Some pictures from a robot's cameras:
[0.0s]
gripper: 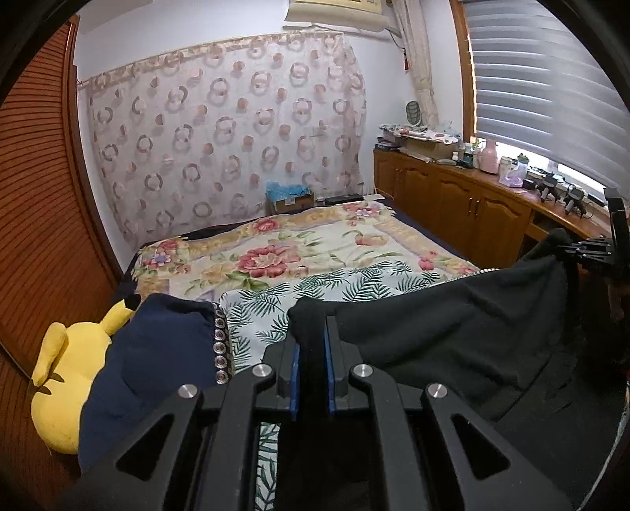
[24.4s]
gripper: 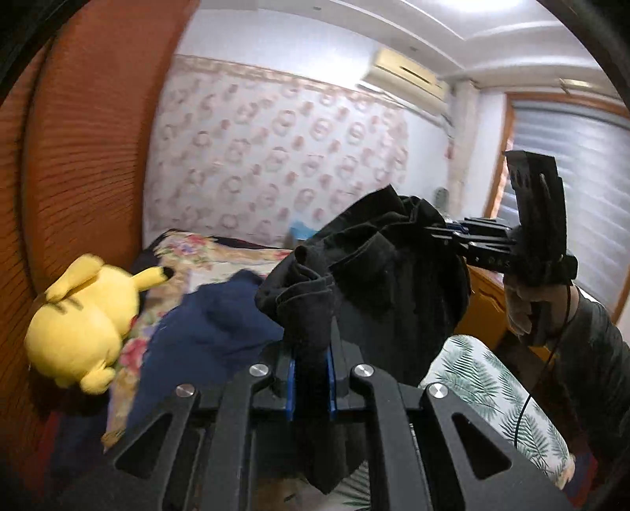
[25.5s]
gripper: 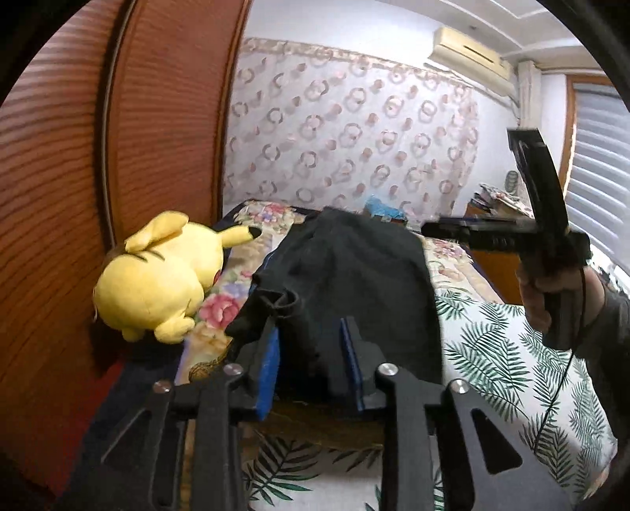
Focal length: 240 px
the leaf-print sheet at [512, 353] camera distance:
0.8 ft
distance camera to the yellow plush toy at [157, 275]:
1.2 ft
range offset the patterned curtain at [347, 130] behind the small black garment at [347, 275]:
5.0 ft
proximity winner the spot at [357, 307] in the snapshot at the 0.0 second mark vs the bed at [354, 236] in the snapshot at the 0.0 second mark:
the spot at [357, 307] in the snapshot at the 0.0 second mark
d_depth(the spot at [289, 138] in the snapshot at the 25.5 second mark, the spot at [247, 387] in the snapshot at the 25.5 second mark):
5.6 ft
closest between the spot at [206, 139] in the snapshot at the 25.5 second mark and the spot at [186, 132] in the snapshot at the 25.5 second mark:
the spot at [186, 132] in the snapshot at the 25.5 second mark
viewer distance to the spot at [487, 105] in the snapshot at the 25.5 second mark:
4.8 ft
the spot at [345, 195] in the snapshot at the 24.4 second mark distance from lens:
6.8 ft
